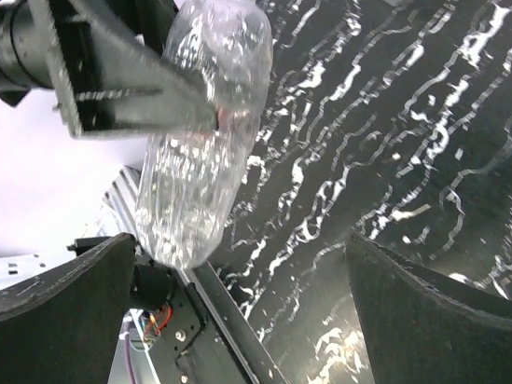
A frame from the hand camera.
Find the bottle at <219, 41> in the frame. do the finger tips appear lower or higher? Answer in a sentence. The finger tips are lower in the frame.
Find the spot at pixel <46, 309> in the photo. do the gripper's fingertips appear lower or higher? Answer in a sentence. In the photo, the gripper's fingertips appear higher than the spot at pixel <46, 309>.
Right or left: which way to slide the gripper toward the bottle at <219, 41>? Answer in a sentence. From the hand's current position, the bottle at <219, 41> is to the left.
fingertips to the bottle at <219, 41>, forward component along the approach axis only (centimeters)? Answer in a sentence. The gripper's remaining advance to be level with the bottle at <219, 41> is 9.5 cm.
